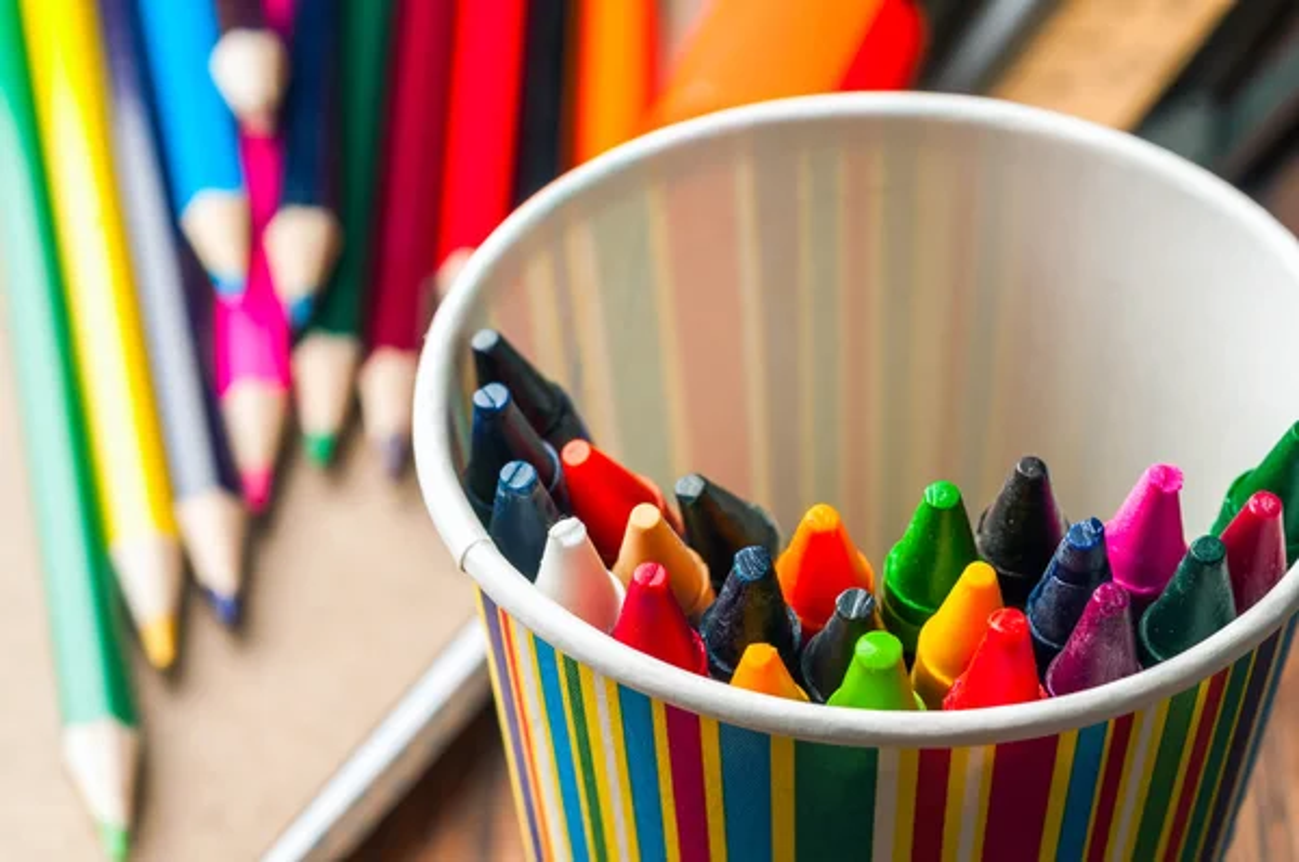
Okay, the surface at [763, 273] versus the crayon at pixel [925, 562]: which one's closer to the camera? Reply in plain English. The crayon at pixel [925, 562], it seems.
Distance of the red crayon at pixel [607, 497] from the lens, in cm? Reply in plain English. The camera is 20.6 cm from the red crayon at pixel [607, 497].
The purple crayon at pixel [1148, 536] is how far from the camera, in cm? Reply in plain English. Its depth is about 19.7 cm.
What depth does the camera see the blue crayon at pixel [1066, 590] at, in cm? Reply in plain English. Approximately 19.2 cm.
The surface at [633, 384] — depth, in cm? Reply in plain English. 23.6 cm.
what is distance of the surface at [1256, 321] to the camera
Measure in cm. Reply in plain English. Estimated at 20.7 cm.
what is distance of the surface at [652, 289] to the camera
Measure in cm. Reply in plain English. The depth is 23.0 cm.
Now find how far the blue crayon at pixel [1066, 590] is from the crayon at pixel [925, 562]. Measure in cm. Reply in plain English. Roughly 1.4 cm.
